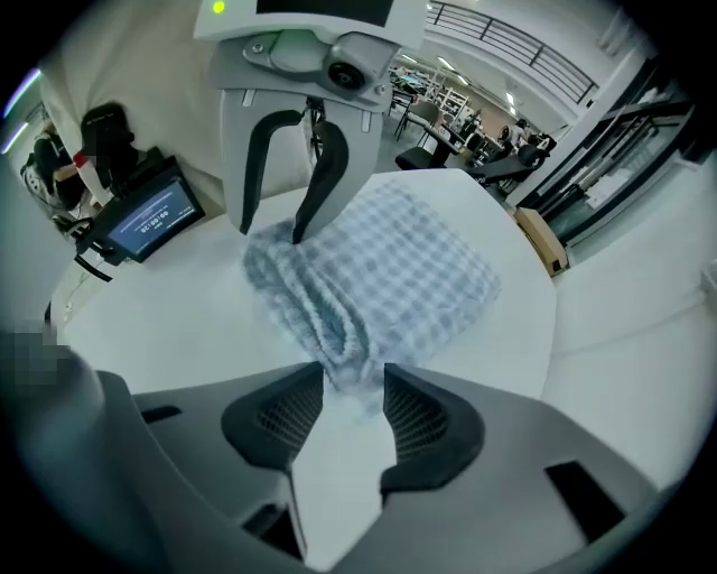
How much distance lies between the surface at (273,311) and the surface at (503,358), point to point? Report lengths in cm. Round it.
35 cm

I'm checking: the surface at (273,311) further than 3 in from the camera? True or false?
True

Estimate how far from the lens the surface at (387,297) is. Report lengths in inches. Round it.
7 in

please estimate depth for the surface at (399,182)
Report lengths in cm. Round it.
31 cm

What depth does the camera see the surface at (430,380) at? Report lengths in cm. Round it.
8 cm

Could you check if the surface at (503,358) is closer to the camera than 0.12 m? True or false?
False

